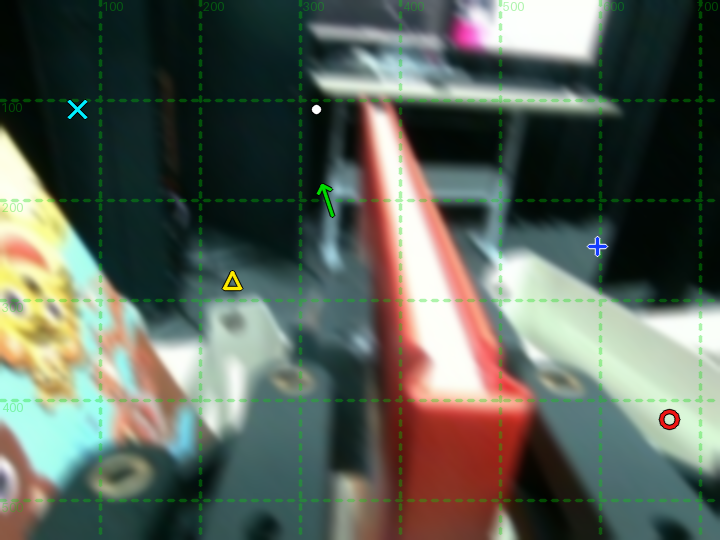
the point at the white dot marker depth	1.9 metres
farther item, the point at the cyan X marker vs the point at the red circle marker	The point at the cyan X marker
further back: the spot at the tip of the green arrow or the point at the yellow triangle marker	The spot at the tip of the green arrow
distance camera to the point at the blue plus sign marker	2.4 metres
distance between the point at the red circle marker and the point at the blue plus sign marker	2.5 metres
